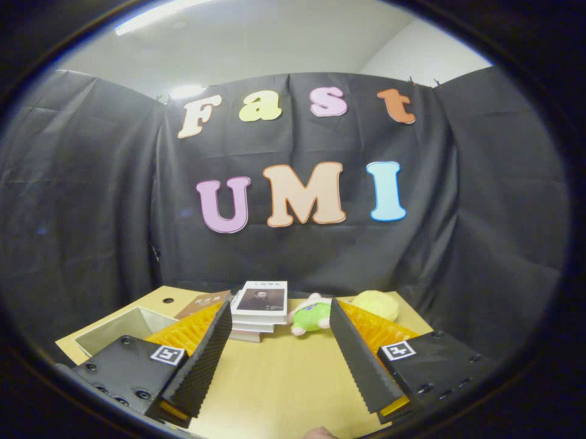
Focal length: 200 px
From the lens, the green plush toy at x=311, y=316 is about 51.0 cm away.
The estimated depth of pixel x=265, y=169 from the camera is 93.1 cm.
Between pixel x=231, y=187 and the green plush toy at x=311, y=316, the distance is 76.5 cm.
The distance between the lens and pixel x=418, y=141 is 80.2 cm.
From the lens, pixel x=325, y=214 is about 90.8 cm away.
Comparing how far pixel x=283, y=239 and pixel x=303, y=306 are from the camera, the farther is pixel x=283, y=239.
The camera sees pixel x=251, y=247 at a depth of 96.9 cm.
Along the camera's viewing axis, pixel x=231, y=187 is 96.0 cm out.
